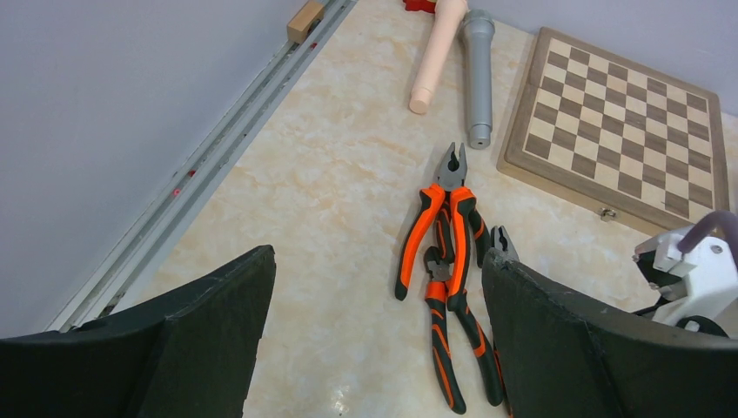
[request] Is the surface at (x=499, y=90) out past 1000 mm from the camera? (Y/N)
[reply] N
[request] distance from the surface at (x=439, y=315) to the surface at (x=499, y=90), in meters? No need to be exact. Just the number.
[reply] 0.35
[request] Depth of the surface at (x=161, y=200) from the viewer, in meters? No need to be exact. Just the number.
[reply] 0.44
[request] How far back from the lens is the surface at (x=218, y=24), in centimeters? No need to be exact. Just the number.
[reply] 42
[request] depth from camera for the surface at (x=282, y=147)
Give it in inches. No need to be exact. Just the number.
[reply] 17
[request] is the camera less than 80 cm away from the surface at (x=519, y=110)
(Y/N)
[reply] Y
